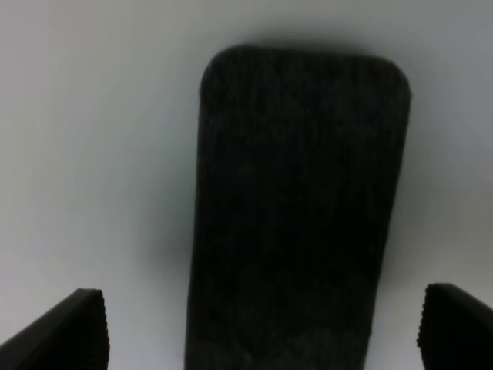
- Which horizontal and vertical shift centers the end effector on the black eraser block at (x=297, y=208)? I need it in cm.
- Right by 0.9cm, up by 2.5cm
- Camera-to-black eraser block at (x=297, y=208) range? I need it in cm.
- 11.9cm
